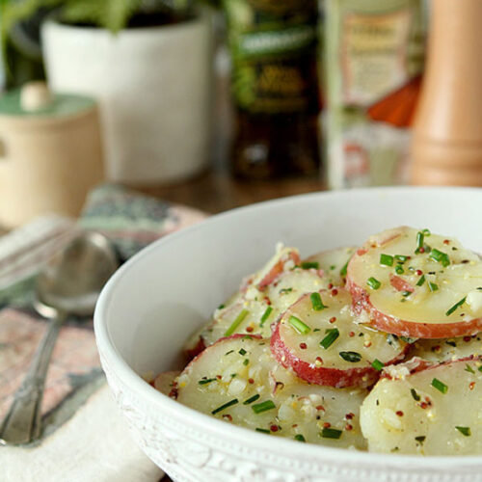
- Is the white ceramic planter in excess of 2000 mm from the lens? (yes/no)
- No.
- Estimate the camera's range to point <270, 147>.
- 922 mm.
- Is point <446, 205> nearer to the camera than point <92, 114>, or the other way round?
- That's point <446, 205>.
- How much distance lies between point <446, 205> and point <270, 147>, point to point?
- 298 mm or so.
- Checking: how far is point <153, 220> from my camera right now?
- Around 785 mm.
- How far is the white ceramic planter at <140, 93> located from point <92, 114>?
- I get 55 mm.
